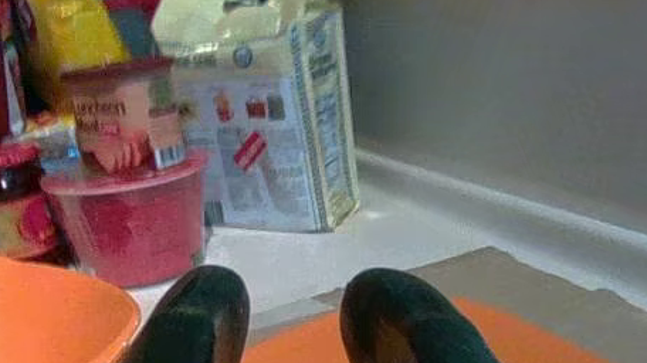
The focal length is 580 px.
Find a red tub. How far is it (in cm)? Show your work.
Position in the image: (134, 224)
Opposite edges: (68, 235), (201, 213)
Size in pixels = √((201 − 68)² + (235 − 213)²) = 135 px
True size ≈ 10.1 cm
Distance = focal length × true size ÷ size in pixels = 580 × 10.1 ÷ 135 = 43.4 cm
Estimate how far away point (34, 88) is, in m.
0.518
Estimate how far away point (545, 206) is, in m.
0.399
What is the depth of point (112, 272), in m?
0.432
